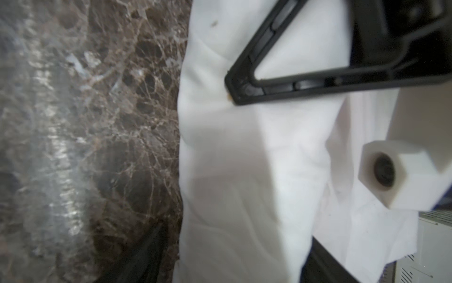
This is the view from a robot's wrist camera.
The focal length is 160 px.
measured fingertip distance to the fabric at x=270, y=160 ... 54mm.
